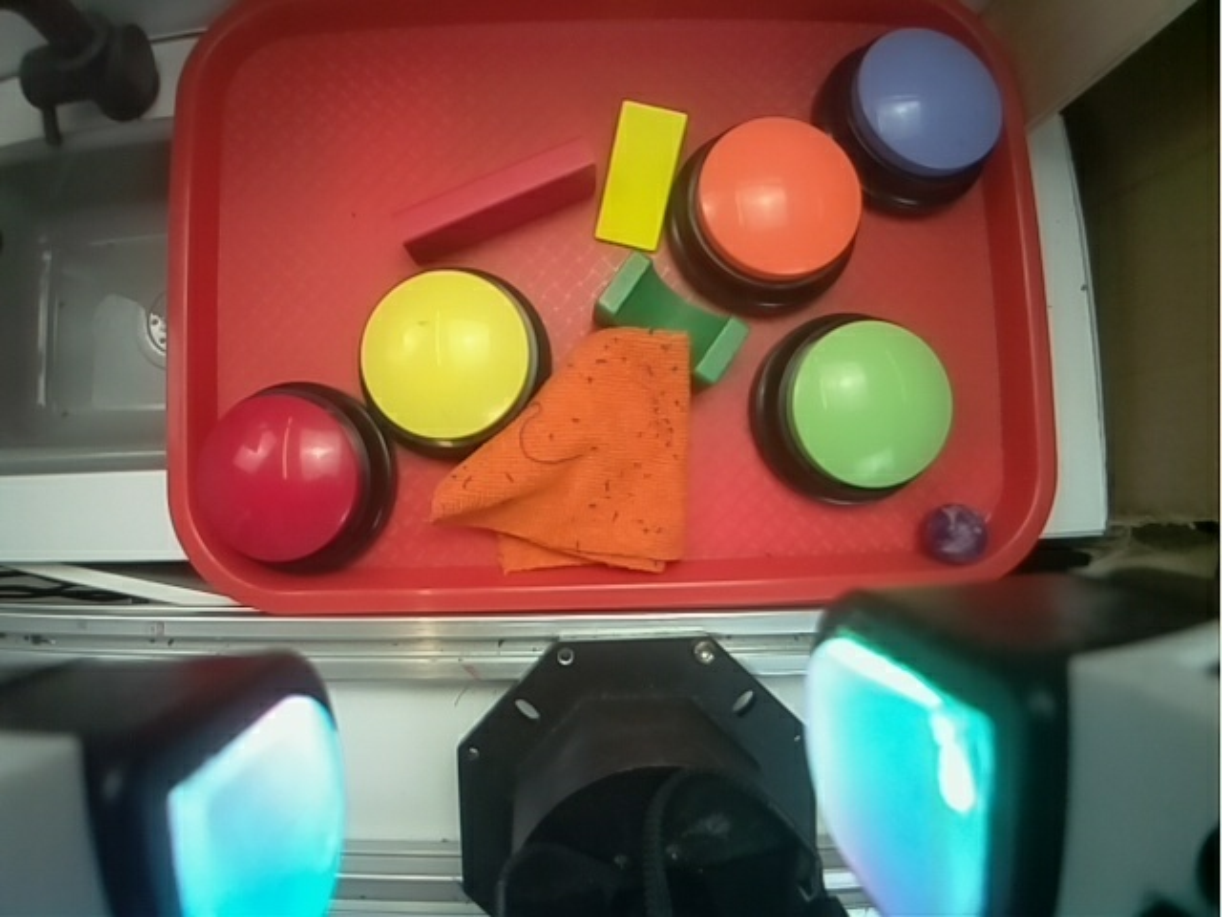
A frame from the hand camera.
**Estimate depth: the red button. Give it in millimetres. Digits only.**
255

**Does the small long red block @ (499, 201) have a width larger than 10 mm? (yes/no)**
Yes.

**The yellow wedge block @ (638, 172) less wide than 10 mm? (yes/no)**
No.

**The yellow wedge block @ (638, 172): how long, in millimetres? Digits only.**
60

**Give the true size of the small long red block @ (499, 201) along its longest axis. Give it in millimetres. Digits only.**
88

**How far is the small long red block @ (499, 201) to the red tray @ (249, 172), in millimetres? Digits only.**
130

